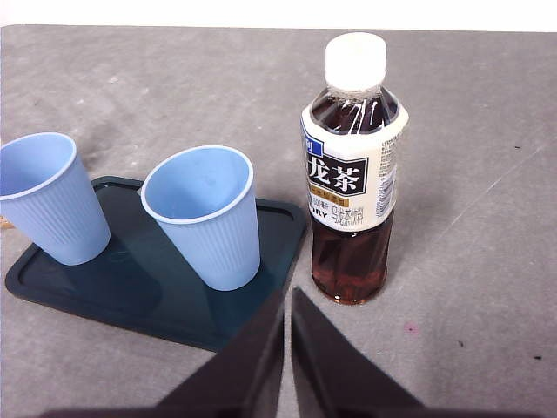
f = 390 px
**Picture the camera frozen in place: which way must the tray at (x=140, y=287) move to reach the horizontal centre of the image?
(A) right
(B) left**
A

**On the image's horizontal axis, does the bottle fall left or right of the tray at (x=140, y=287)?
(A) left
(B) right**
B

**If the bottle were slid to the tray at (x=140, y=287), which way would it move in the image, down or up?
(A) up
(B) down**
B

